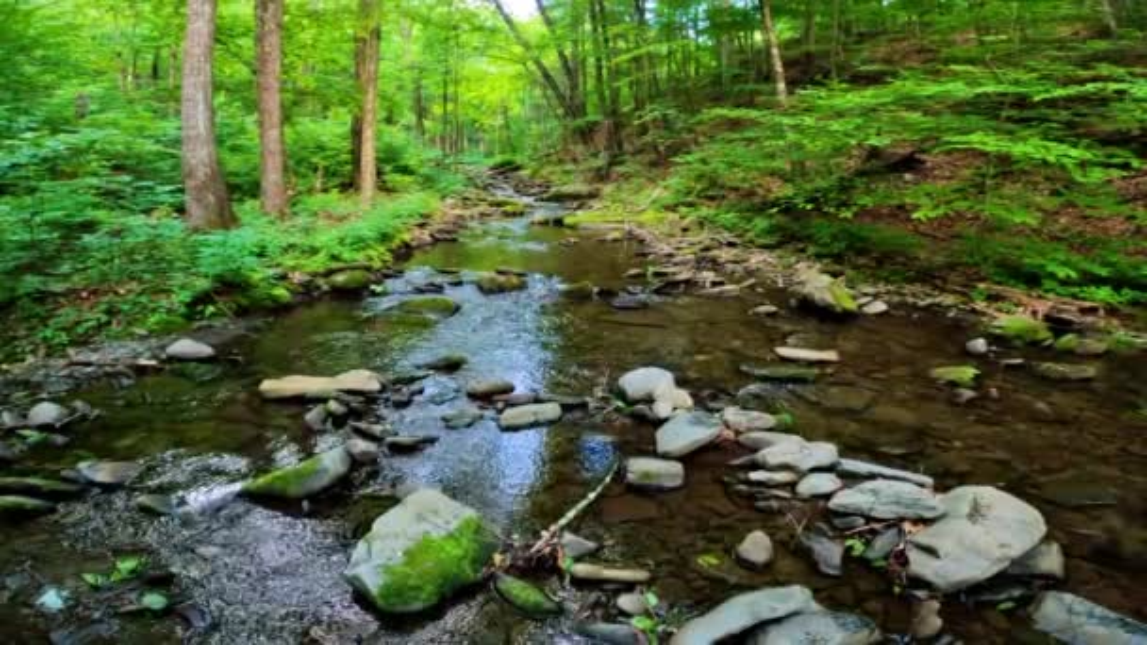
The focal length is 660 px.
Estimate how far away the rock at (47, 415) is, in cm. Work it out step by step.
Edges: (26, 414), (70, 413)
True size ≈ 32.3 cm
Apparent size = √((70 − 26)² + (414 − 413)²) = 44 px
Depth = focal length × true size ÷ apparent size = 660 × 32.3 ÷ 44 = 484.5 cm
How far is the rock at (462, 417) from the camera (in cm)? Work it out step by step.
Edges: (442, 422), (483, 412)
True size ≈ 32.7 cm
Apparent size = √((483 − 442)² + (422 − 412)²) = 42 px
Depth = focal length × true size ÷ apparent size = 660 × 32.7 ÷ 42 = 513.9 cm
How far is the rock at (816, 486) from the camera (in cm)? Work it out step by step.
Edges: (794, 487), (843, 482)
True size ≈ 30.0 cm
Apparent size = √((843 − 794)² + (487 − 482)²) = 49 px
Depth = focal length × true size ÷ apparent size = 660 × 30.0 ÷ 49 = 404.1 cm
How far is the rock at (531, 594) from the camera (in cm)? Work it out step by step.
Edges: (492, 579), (559, 612)
True size ≈ 35.3 cm
Apparent size = √((559 − 492)² + (612 − 579)²) = 75 px
Depth = focal length × true size ÷ apparent size = 660 × 35.3 ÷ 75 = 310.6 cm
